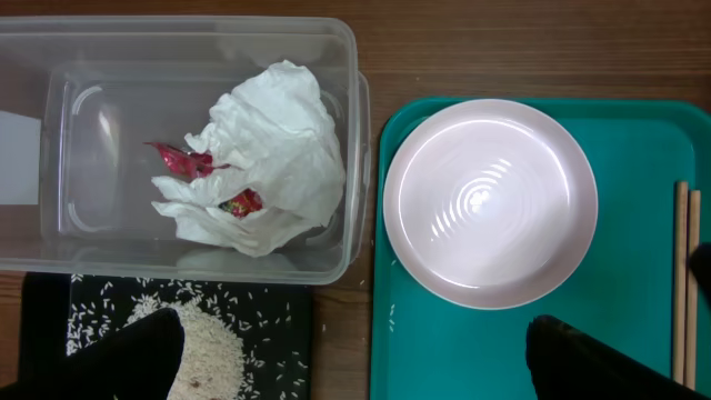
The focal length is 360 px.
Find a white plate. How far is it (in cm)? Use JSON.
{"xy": [490, 198], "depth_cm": 33.2}
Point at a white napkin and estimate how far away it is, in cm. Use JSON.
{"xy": [268, 135], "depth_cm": 32.4}
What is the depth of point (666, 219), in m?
0.326
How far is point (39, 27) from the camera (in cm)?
27.0
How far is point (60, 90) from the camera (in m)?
0.354
